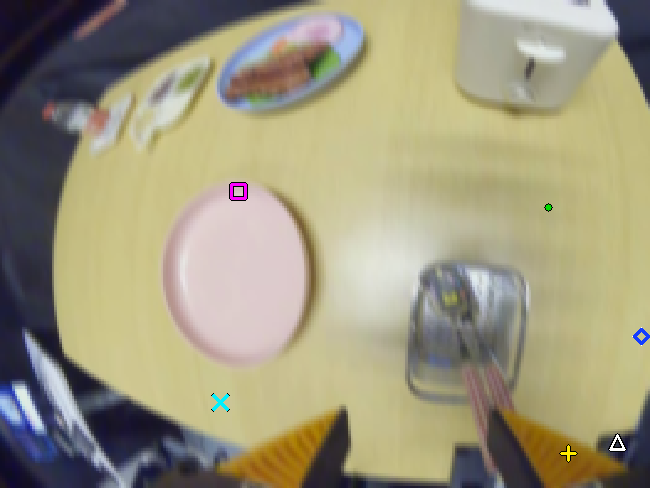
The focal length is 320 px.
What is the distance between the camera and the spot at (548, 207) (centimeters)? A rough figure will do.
25 centimetres
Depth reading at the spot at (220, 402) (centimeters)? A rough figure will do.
35 centimetres
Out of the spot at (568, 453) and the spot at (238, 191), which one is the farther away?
The spot at (238, 191)
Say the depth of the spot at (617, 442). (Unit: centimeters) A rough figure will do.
16 centimetres
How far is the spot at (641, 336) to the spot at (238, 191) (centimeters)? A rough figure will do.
48 centimetres
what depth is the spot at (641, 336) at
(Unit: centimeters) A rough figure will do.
19 centimetres
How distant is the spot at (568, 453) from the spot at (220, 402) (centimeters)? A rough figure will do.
40 centimetres
